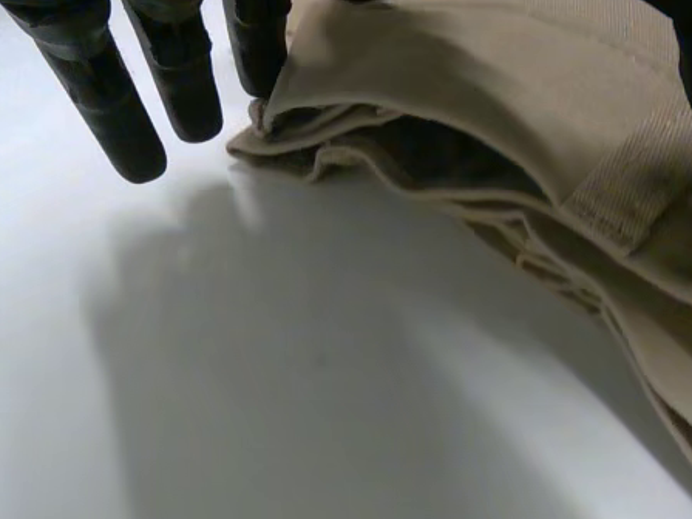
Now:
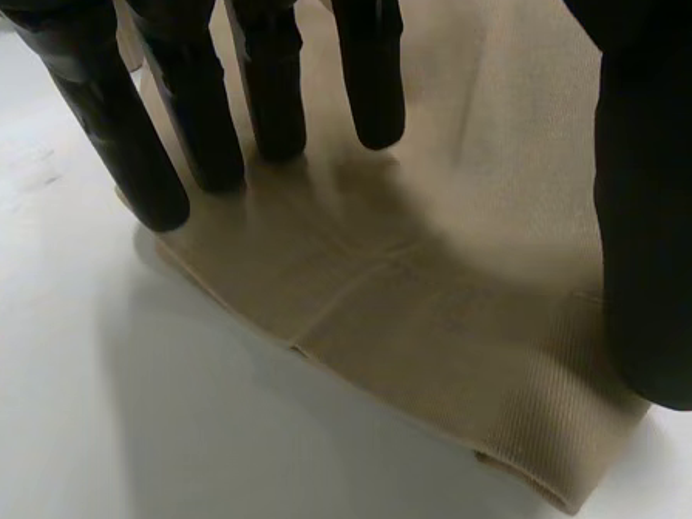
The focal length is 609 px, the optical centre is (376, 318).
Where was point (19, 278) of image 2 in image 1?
out of view
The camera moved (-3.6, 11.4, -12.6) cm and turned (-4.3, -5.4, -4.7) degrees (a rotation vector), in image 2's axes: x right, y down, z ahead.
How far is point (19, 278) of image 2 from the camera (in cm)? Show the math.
Match in image 1: out of view, so can't triangulate
Depth ≈ 19.3 cm
